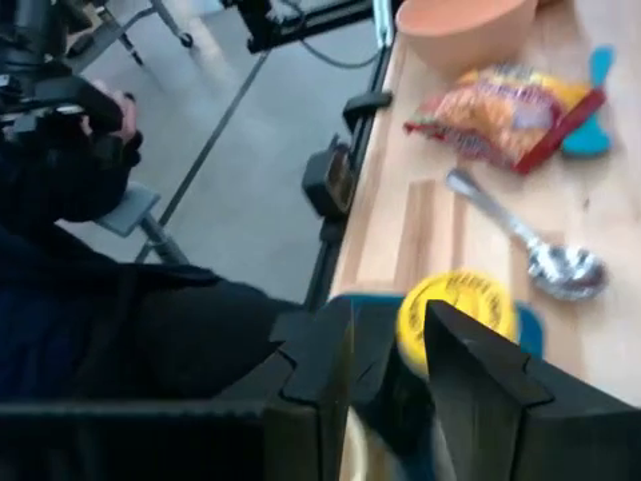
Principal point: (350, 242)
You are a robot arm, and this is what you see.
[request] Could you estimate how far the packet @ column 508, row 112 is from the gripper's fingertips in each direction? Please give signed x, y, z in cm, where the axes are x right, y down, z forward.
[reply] (11.8, -12.4, 24.2)
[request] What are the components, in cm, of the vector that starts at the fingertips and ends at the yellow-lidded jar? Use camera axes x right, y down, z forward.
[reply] (4.0, 0.2, 7.7)
